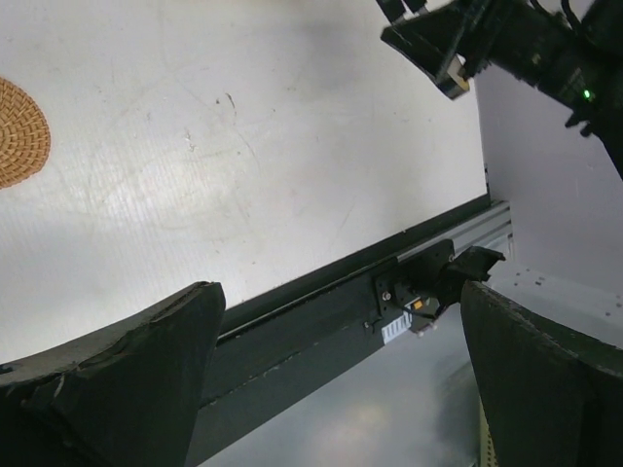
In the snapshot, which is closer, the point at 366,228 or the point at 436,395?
the point at 366,228

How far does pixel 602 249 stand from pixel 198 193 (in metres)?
0.72

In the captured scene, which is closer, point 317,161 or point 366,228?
point 317,161

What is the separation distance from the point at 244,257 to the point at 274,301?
0.07m

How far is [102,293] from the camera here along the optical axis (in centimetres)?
43.2

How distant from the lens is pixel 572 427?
0.237 ft

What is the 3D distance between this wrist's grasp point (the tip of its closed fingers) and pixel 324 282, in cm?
44.9

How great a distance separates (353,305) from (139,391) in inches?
21.45

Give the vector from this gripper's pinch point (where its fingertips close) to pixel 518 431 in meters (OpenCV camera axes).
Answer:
(0.039, 0.027, -0.053)

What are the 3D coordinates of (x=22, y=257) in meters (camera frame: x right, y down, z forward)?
(-0.257, 0.021, 0.394)

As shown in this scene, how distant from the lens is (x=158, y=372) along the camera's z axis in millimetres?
103

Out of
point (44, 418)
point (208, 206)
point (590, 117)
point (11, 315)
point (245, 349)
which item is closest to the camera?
point (44, 418)

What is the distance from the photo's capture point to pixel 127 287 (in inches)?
17.49

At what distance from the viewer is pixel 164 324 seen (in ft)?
0.35

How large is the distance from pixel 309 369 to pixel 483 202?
484 millimetres

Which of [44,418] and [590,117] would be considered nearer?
[44,418]

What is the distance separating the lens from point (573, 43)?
347 mm

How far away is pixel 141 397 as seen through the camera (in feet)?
0.31

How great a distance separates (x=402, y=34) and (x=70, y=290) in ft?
1.32

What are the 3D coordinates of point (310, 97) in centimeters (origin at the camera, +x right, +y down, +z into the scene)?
(-0.1, -17.7, 55.4)

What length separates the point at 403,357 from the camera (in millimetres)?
702

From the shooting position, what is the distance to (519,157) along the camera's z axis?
31.53 inches

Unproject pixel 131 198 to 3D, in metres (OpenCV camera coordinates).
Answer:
(-0.181, -0.035, 0.442)

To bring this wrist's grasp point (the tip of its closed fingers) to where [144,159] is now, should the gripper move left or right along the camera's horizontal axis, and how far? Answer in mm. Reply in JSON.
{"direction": "left", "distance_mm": 180}

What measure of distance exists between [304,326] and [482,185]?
1.495 ft

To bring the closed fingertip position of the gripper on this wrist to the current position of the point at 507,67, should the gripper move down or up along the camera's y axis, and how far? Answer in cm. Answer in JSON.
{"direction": "up", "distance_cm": 17.6}

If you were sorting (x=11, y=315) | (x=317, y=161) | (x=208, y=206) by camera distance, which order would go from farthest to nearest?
1. (x=317, y=161)
2. (x=208, y=206)
3. (x=11, y=315)
